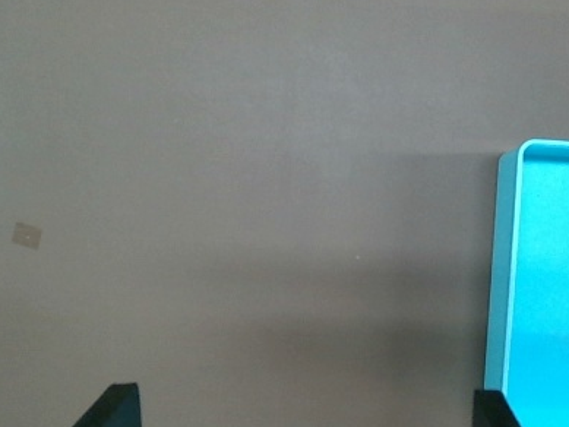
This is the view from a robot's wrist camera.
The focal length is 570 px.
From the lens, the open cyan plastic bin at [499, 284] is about 54 cm away.
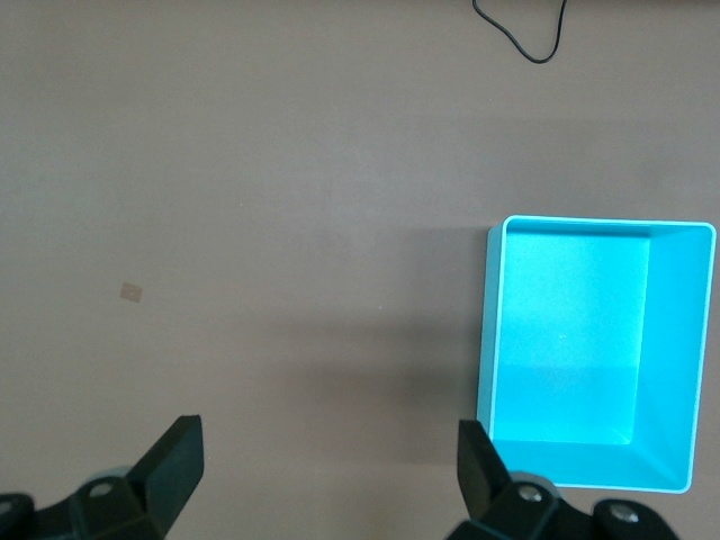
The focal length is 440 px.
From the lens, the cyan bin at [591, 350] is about 60 cm away.
